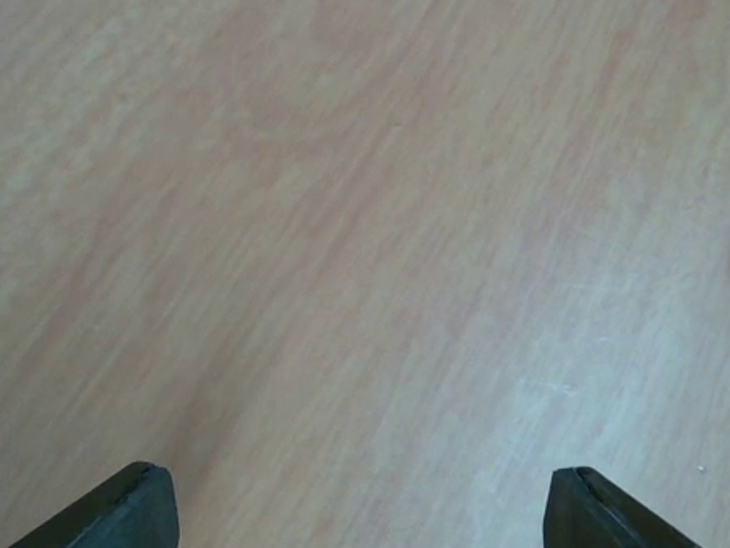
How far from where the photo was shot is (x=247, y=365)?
0.167 meters

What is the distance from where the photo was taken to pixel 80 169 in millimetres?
167

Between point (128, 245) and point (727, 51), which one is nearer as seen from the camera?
point (128, 245)

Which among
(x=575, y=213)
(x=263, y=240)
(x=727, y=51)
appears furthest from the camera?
(x=727, y=51)

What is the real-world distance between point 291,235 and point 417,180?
4.2cm

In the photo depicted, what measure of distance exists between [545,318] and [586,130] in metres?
0.066

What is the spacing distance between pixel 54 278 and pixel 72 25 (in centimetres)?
7.2

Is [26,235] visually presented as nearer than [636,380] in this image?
Yes

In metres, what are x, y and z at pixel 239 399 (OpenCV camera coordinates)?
(-0.033, 0.033, 0.165)

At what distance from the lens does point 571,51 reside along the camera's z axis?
0.700 ft

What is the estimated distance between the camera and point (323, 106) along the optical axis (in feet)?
0.615

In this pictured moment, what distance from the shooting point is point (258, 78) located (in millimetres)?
184

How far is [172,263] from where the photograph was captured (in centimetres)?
16.8

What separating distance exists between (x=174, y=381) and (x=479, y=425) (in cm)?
8.4

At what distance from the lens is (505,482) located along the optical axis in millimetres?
178

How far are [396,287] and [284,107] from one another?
0.062 meters

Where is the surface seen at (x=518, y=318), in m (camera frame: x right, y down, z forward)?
(0.045, 0.013, 0.189)

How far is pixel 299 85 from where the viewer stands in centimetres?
18.7

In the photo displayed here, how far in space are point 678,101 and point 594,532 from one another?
0.606ft

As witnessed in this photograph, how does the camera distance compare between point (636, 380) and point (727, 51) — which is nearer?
point (636, 380)

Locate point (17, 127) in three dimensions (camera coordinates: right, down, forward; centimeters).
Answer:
(-9.2, -3.9, 16.5)

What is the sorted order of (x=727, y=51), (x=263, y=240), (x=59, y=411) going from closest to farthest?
(x=59, y=411)
(x=263, y=240)
(x=727, y=51)

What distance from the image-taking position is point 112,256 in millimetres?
164
